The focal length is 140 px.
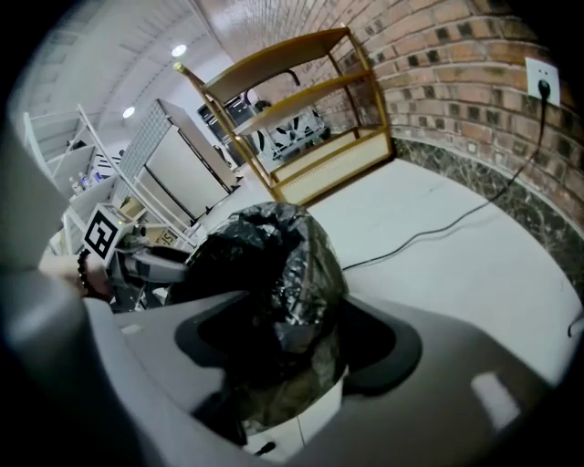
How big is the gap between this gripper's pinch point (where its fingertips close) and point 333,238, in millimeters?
395

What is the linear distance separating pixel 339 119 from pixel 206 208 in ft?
7.227

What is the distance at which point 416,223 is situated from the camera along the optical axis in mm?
339

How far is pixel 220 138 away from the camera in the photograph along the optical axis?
4.655 meters

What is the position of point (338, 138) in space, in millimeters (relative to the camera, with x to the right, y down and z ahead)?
(283, -561, 752)

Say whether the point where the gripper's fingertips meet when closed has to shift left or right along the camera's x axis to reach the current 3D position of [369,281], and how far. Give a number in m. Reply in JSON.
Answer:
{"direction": "right", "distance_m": 0.201}

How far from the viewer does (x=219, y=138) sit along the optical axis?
15.200 ft

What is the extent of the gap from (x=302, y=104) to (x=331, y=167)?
34.0cm

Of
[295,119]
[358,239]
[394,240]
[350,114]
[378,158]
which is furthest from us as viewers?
[295,119]

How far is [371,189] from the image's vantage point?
21.42 inches

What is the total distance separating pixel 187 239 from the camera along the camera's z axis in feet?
3.777

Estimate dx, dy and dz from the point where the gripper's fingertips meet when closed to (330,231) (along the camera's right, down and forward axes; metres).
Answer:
(0.145, -0.040, 0.396)

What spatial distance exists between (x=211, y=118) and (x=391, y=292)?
7.071 m

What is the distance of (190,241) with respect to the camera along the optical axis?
3.847 ft

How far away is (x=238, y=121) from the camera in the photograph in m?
4.459

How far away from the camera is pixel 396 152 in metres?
0.583

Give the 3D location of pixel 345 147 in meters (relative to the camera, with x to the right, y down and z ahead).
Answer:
(0.226, -0.351, 0.532)

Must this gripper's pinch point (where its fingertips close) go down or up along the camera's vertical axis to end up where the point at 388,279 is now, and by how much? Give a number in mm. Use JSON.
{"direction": "down", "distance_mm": 77}

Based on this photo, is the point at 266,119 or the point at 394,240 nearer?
the point at 394,240

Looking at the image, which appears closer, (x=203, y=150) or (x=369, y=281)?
(x=369, y=281)

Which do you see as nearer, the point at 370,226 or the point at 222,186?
the point at 370,226

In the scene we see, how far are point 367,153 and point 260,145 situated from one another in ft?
3.514

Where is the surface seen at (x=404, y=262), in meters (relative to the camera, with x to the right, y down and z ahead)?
(0.288, 0.090, 0.296)

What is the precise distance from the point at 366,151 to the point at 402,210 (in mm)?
335

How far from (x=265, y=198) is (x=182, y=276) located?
1.006 meters

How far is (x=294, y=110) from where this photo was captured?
1.945ft

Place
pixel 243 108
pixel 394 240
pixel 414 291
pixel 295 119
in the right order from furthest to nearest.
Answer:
pixel 243 108, pixel 295 119, pixel 394 240, pixel 414 291
